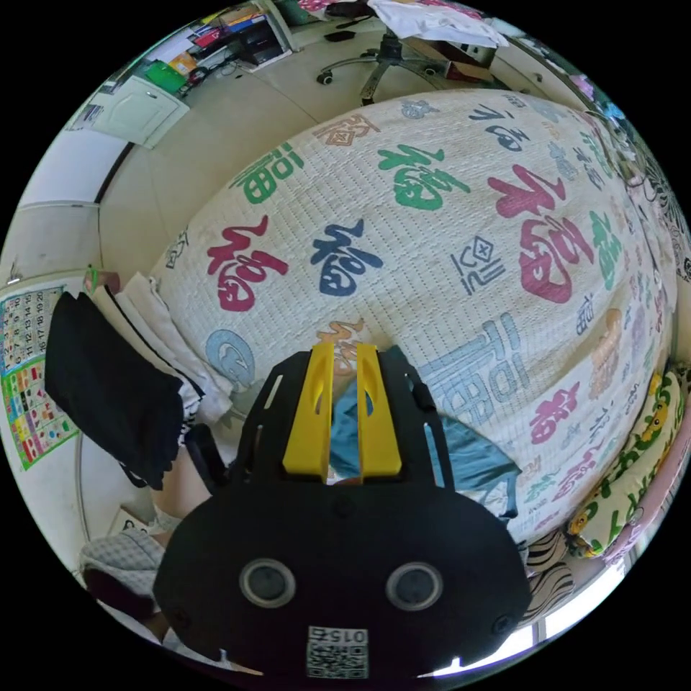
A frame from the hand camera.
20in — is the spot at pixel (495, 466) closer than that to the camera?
yes
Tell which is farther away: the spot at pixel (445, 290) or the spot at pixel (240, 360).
The spot at pixel (240, 360), by depth.
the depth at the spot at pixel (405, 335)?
Looks like 9.7in.
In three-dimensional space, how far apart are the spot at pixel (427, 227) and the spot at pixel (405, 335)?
5.5in or so.
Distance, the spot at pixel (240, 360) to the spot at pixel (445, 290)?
It comes to 11.7in.
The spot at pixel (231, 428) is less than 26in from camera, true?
yes
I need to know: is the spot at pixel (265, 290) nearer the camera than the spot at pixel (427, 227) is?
no
